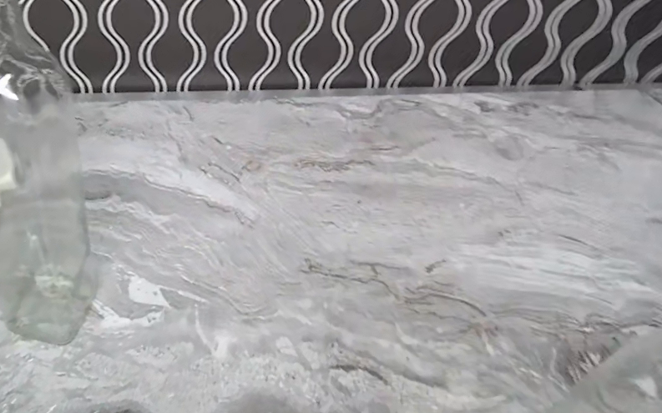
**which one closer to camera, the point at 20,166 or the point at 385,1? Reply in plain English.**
In the depth comparison of the point at 20,166 and the point at 385,1, the closer one is the point at 20,166.

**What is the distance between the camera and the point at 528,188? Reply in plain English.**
The range from the camera to the point at 528,188 is 58.6cm.

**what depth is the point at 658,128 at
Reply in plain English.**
The camera sees the point at 658,128 at a depth of 70.2cm.

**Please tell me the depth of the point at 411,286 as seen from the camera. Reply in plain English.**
The point at 411,286 appears at a camera distance of 47.6cm.

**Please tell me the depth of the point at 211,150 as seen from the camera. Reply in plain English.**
The camera sees the point at 211,150 at a depth of 52.4cm.

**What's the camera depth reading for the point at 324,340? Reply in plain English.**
The camera's distance to the point at 324,340 comes out to 42.2cm.

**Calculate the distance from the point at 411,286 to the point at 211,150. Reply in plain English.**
A straight line from the point at 411,286 to the point at 211,150 would be 21.1cm long.

